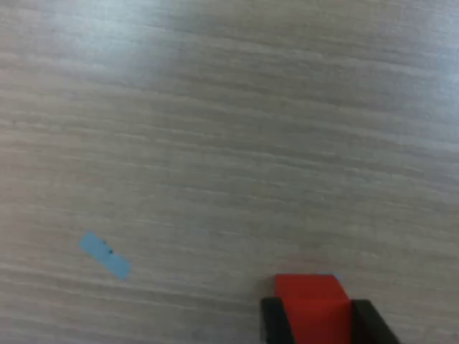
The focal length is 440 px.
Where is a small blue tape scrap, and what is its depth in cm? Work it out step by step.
Pixel: (104, 256)
Endpoints: (83, 236), (128, 273)
Span in the image = √((128 − 83)² + (273 − 236)²) = 58 px
True span ≈ 2.4 cm
Depth = focal length × true span / span in the image = 440 × 2.4 / 58 = 18.2 cm
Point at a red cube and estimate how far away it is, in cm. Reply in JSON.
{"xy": [312, 304], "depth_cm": 15.5}
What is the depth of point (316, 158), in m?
0.18
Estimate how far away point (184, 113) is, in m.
0.17
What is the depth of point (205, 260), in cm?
18.1
